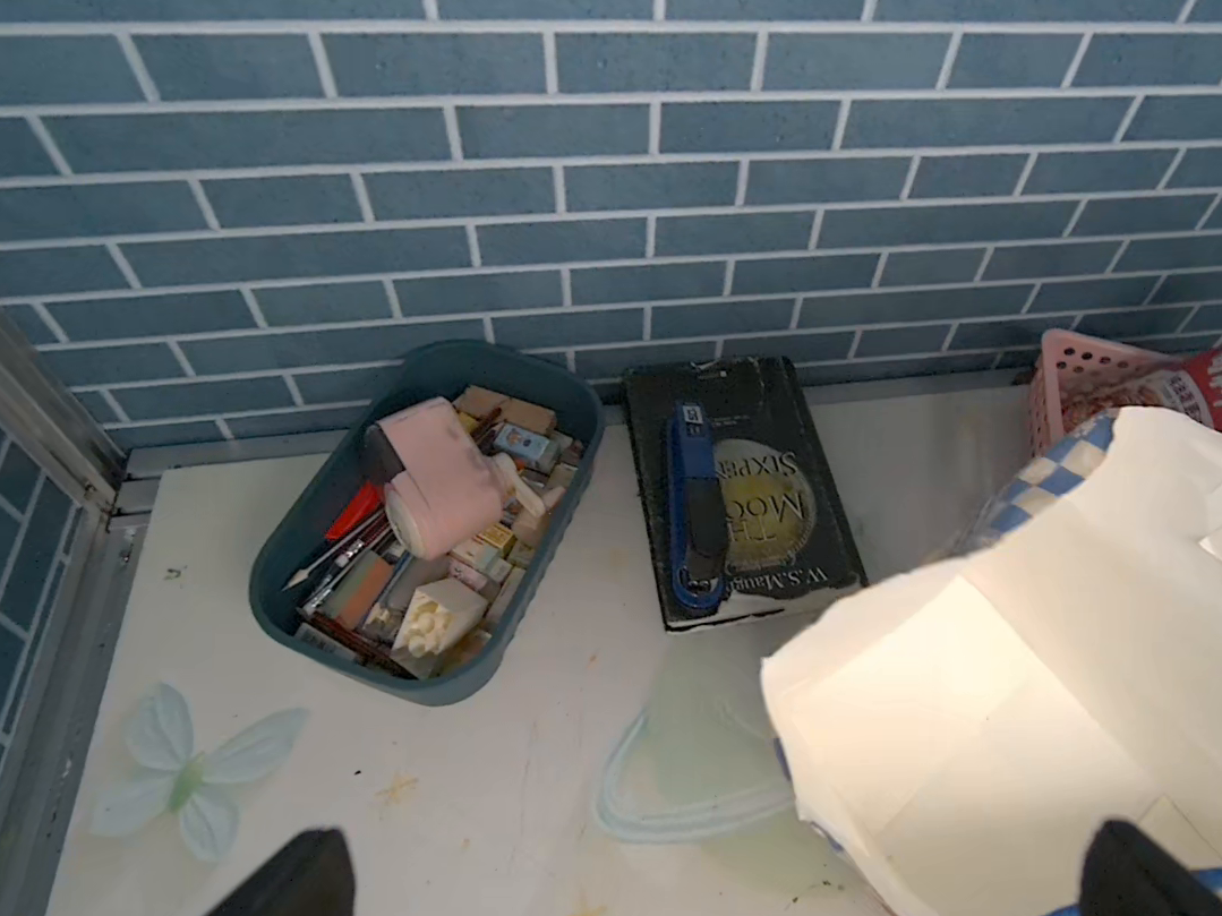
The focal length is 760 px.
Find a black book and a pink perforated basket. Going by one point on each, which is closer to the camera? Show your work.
Black book: at (793, 567), depth ≈ 55.4 cm
Pink perforated basket: at (1081, 365), depth ≈ 65.0 cm
Comparison: 55.4 < 65.0
Answer: black book
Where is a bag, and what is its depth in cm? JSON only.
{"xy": [1179, 666], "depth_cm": 30.6}
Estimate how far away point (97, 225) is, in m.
0.47
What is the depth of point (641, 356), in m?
0.64
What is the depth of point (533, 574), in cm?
48.6
